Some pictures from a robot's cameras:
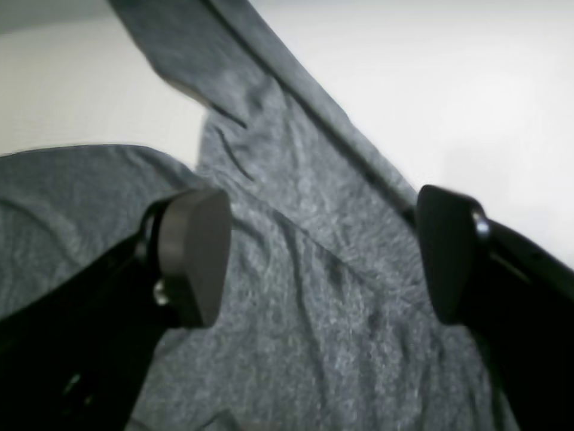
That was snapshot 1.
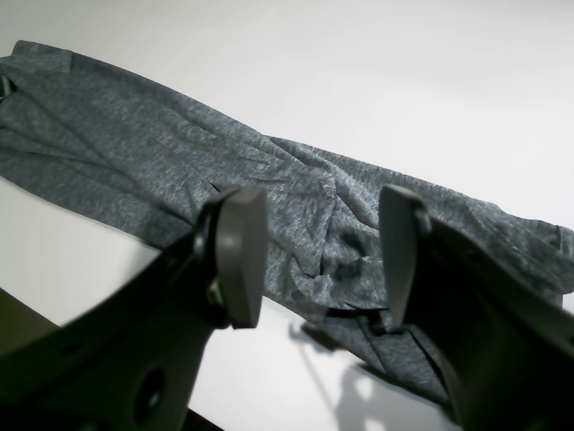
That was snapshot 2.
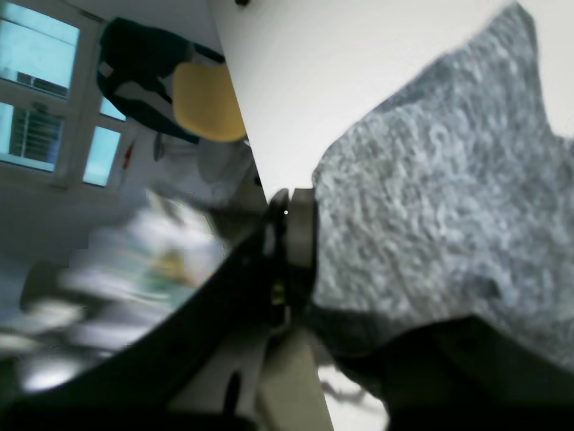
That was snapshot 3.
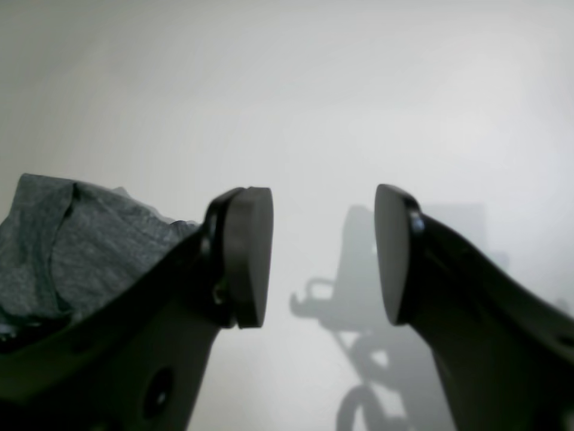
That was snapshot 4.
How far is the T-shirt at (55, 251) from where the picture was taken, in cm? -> 27.9
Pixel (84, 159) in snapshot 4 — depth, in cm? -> 31.7
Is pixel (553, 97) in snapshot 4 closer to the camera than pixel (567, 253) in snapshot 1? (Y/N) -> N
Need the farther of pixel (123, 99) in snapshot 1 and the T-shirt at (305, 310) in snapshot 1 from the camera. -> pixel (123, 99) in snapshot 1
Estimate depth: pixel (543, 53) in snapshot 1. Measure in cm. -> 22.7
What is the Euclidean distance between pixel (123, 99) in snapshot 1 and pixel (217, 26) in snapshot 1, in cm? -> 12.4
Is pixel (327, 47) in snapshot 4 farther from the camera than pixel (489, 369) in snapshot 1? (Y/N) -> Y
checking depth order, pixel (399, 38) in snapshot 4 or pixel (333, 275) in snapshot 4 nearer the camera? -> pixel (333, 275) in snapshot 4
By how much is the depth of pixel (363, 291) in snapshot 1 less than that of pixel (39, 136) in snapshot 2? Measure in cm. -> 17.2
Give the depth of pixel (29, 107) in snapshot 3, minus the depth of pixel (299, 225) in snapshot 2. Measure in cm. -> 146.2
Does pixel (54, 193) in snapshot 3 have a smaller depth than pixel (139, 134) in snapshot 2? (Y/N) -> N
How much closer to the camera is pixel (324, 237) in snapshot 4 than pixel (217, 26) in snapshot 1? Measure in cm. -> 9.2
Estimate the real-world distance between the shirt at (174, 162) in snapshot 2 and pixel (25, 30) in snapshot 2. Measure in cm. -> 31.6
